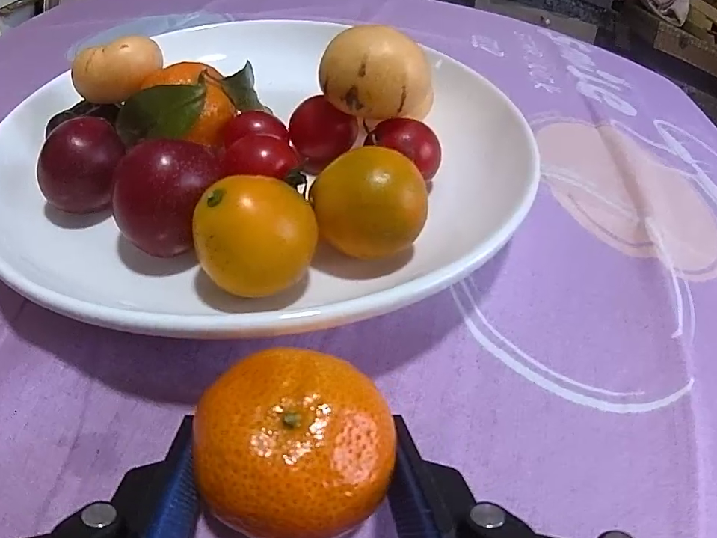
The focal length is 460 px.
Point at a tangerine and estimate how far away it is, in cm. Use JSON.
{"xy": [291, 451], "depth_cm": 9.0}
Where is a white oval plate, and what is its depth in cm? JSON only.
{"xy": [75, 266], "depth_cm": 15.9}
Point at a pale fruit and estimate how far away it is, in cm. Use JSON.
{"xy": [374, 73], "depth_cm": 14.8}
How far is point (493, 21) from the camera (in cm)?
43.4
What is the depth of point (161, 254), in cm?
15.4
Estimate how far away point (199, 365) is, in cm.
14.4
